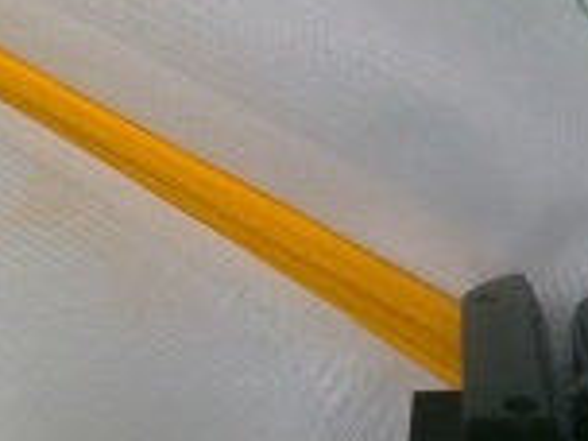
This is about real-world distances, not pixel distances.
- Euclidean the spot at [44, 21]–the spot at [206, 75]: 4.0 cm
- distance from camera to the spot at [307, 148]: 14.7 cm
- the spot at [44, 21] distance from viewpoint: 18.0 cm
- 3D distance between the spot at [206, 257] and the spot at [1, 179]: 4.8 cm
